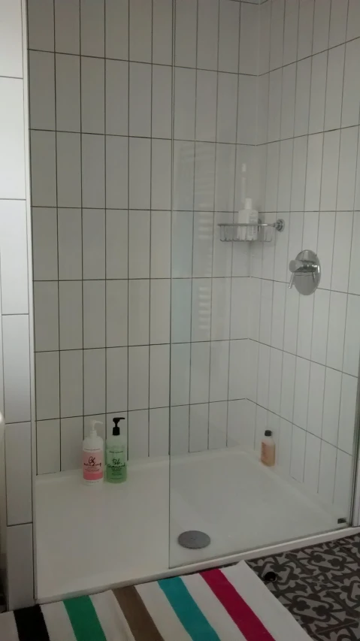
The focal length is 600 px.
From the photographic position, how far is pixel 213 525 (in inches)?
81.1

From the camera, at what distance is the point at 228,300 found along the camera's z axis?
2.48m

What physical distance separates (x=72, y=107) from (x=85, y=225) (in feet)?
1.45

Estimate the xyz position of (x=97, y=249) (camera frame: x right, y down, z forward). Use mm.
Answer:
(-328, -283, 2377)

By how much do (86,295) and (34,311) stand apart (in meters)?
0.21

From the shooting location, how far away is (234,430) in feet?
7.89

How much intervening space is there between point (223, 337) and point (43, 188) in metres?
0.93

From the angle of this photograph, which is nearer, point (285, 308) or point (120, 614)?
point (120, 614)

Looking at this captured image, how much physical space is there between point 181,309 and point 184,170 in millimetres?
520

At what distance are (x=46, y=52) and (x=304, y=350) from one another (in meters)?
1.46

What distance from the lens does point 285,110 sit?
2297 millimetres

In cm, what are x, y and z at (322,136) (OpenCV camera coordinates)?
(51, -66, 213)

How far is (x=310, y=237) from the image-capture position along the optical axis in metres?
2.21

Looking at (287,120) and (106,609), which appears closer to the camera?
(106,609)

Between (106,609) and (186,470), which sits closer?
(106,609)

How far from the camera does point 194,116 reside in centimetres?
230

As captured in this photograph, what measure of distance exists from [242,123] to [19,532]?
1.73 meters

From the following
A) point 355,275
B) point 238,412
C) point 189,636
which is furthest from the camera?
point 238,412

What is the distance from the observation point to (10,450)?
156 centimetres

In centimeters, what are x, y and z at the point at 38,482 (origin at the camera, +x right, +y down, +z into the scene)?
(-57, 65, 241)

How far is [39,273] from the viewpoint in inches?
91.1

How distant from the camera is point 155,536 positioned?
2047mm

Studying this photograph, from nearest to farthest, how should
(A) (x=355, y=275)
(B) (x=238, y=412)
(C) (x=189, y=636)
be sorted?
(C) (x=189, y=636) → (A) (x=355, y=275) → (B) (x=238, y=412)
